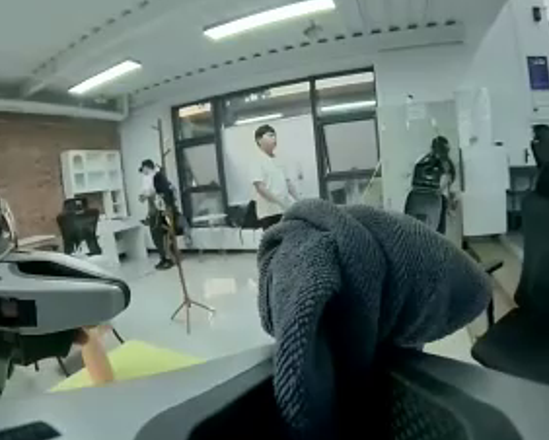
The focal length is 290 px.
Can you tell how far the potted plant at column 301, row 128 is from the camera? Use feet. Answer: Not in this picture.
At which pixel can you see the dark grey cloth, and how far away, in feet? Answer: column 343, row 289, 0.3 ft
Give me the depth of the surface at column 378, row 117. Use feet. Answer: ~10.1 ft.
